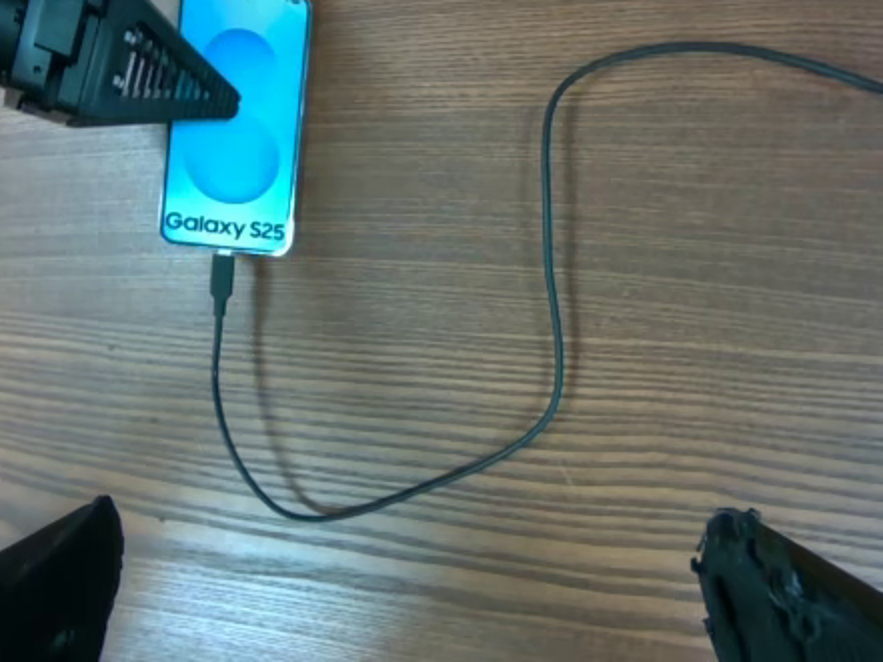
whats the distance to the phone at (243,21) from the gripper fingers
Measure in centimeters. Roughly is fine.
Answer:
33
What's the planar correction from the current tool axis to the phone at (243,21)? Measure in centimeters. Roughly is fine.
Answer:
left: 9, up: 6
